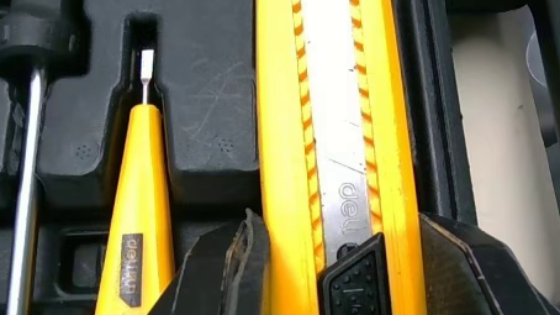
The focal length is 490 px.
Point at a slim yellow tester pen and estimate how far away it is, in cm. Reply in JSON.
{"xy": [128, 272], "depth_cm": 10.3}
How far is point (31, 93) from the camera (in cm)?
11.2
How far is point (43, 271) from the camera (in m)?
0.112
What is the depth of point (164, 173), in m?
0.112
